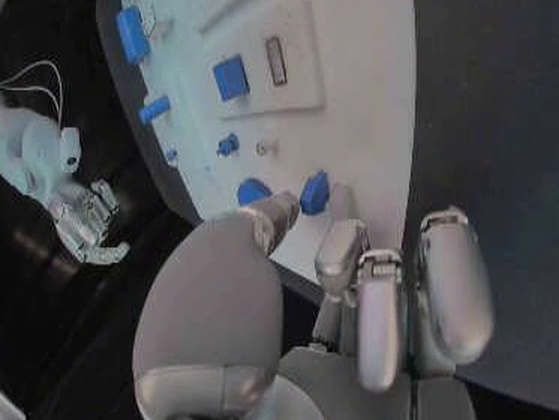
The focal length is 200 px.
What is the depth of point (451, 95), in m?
0.076
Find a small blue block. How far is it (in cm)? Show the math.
Position in the image: (231, 78)
Edges: (225, 61), (237, 96)
Size in pixels = √((237 − 225)² + (96 − 61)²) = 37 px
Real size ≈ 2.3 cm
Distance from the camera = focal length × real size ÷ size in pixels = 200 × 2.3 ÷ 37 = 12.4 cm
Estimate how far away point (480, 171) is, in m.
0.086
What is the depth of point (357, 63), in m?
0.091
